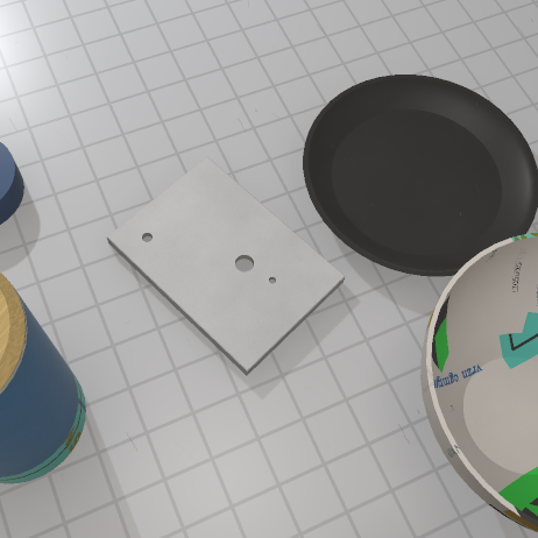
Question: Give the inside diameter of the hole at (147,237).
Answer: 0.006 m

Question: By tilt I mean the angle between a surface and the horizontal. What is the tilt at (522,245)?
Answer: 84 degrees

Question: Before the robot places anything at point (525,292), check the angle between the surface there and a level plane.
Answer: 59 degrees

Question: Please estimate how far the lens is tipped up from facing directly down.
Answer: 26 degrees

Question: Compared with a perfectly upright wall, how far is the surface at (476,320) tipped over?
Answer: 35 degrees

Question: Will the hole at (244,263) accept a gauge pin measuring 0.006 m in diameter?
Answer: yes

